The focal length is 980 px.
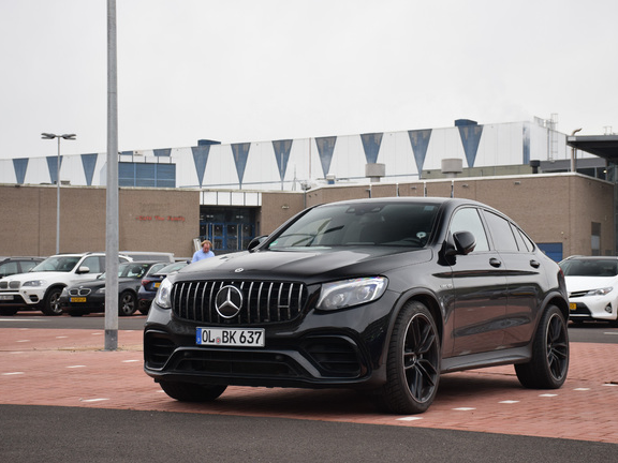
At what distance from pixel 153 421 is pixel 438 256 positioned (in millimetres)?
2496

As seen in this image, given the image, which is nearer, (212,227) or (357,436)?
(357,436)

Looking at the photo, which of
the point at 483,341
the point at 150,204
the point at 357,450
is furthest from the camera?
the point at 150,204

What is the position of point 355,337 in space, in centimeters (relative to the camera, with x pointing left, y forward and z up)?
(-31, 651, -70)

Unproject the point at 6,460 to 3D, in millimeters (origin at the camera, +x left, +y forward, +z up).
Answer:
(1566, 5103, -1188)

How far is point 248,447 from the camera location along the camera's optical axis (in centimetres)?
550

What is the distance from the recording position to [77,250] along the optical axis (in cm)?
6548

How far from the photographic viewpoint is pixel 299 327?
258 inches

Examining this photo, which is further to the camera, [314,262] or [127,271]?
[127,271]

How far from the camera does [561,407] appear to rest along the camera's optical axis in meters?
7.62

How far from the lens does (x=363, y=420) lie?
21.7ft

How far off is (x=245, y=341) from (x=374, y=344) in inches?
35.1

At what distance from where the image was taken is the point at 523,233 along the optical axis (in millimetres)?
9423

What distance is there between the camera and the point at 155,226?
67495mm

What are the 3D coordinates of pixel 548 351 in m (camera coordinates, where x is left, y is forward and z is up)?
(-2.23, 9.09, -1.11)

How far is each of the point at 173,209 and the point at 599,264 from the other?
49.3 metres

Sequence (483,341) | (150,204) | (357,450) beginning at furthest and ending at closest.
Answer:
(150,204)
(483,341)
(357,450)

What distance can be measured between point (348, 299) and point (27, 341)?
1081 cm

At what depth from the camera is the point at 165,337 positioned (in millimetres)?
7145

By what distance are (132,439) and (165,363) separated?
1.34 metres

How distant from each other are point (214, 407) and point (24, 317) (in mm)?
19769

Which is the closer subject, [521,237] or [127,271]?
[521,237]

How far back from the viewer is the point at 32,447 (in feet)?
18.0
